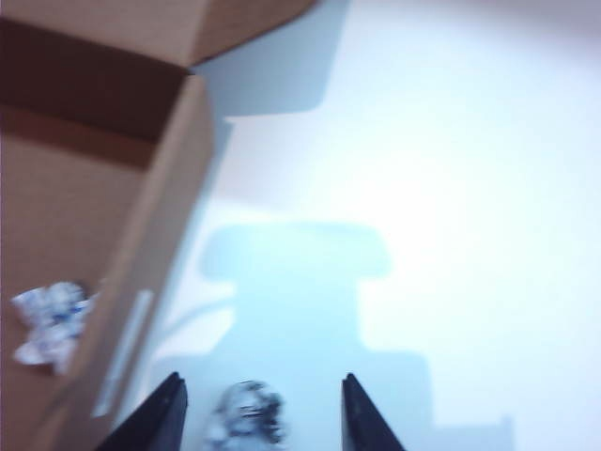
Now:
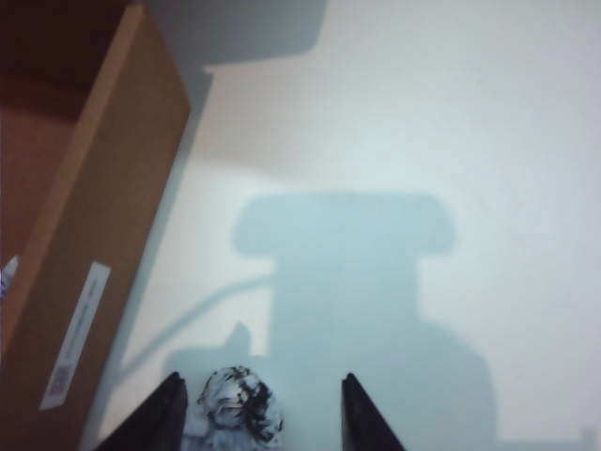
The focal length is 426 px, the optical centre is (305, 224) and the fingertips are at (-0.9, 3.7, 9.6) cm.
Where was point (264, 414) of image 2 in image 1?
[275, 419]
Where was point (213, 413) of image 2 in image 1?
[232, 421]
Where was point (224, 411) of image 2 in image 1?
[243, 418]
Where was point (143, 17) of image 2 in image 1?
[203, 85]
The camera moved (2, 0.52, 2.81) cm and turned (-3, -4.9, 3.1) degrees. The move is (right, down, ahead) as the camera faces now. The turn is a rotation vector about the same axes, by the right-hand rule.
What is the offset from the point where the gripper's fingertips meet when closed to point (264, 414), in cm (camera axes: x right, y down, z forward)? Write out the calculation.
Match in image 1: (275, 419)
Lens distortion: small
Corrected for the turn = (275, 419) rotated by (3, 4.9, -3.1) degrees = (321, 393)
Parallax in x = 321 - 264 = 57 px
Pixels from centre = 321 - 305 = 16 px
Depth = (focal length × move right - pixels from centre × move ahead) / parallax = (426 × 2 - 16 × 2.81) / 57 = (852 - 44.96) / 57 = 807.04 / 57 = 14.2 cm
Right of the camera = (x - centre x) × depth / focal length = (264 - 305) × 14.2 / 426 = -1.4 cm
Down from the camera = (y - centre y) × depth / focal length = (414 - 224) × 14.2 / 426 = 6.3 cm
From the fingertips = (right, down, depth) - fingertips = (-1.4, 6.3, 14.2) - (-0.9, 3.7, 9.6) = (-0.5, 2.6, 4.6) cm
Between the fingers? no
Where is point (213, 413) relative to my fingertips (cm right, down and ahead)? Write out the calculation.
Match in image 1: (232, 421)
Lens distortion: small
Corrected for the turn = (232, 421) rotated by (3, 4.9, -3.1) degrees = (280, 395)
Parallax in x = 280 - 213 = 67 px
Pixels from centre = 280 - 305 = -25 px
Depth = (focal length × move right - pixels from centre × move ahead) / parallax = (426 × 2 - (-25) × 2.81) / 67 = (852 - (-70.25)) / 67 = 922.25 / 67 = 13.8 cm
Right of the camera = (x - centre x) × depth / focal length = (213 - 305) × 13.8 / 426 = -3.0 cm
Down from the camera = (y - centre y) × depth / focal length = (413 - 224) × 13.8 / 426 = 6.1 cm
From the fingertips = (right, down, depth) - fingertips = (-3.0, 6.1, 13.8) - (-0.9, 3.7, 9.6) = (-2.1, 2.4, 4.2) cm
Between the fingers? no
